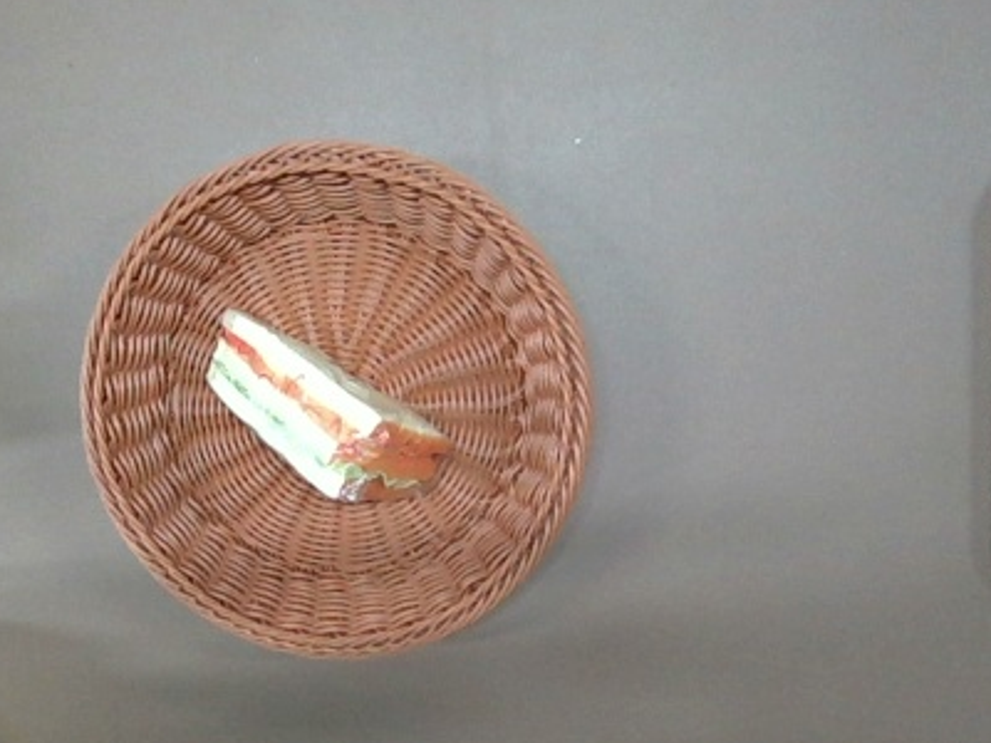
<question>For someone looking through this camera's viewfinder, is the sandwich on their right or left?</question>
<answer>left</answer>
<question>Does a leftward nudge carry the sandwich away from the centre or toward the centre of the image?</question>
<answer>away from the centre</answer>
